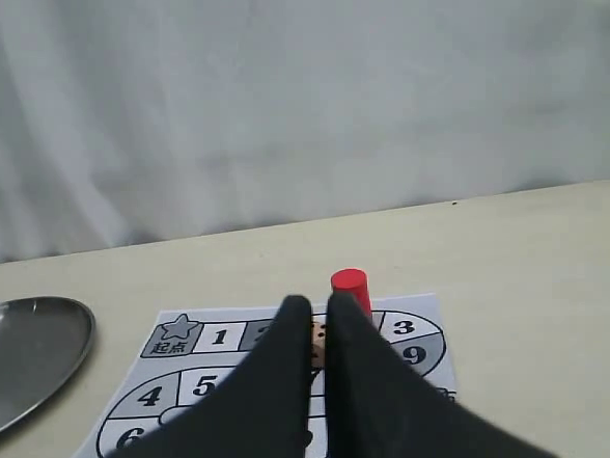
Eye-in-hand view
In camera coordinates, the surface at <11, 33> has a depth of 25 in.
From the surface at <364, 413> to the surface at <0, 22> it is 29 in.
From the lens, the surface at <75, 222> is about 30 in away.
Between the surface at <148, 399> and the surface at <288, 368>, the lens is nearest to the surface at <288, 368>.
The surface at <0, 22> has a depth from the camera of 25 in.
A string stretched from the surface at <288, 368> to the surface at <148, 399> would measure 16 in.
Measured from the camera, the surface at <478, 139> is 27 in away.
The vector from the surface at <75, 222> to the surface at <11, 33> has a length of 11 in.
